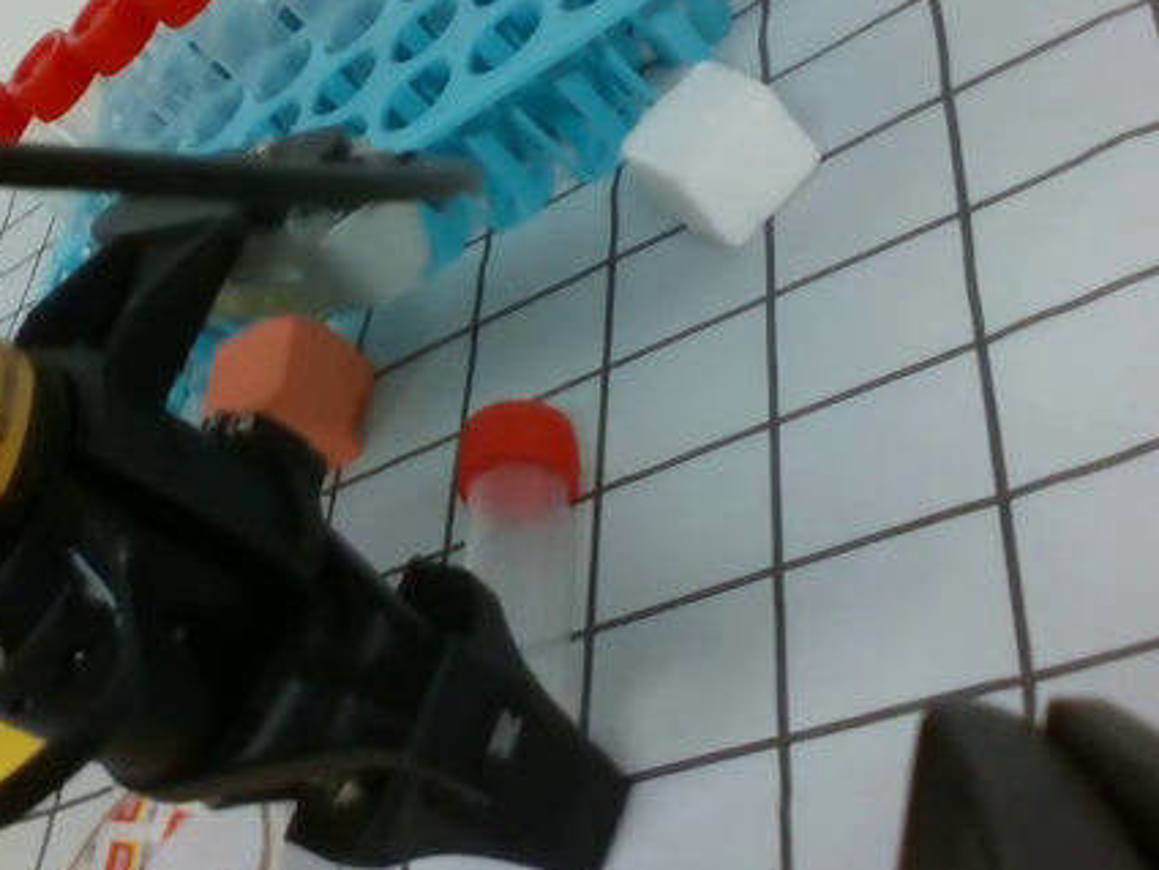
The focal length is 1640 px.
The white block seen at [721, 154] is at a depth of 15 inches.
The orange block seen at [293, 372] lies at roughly 18 inches from the camera.
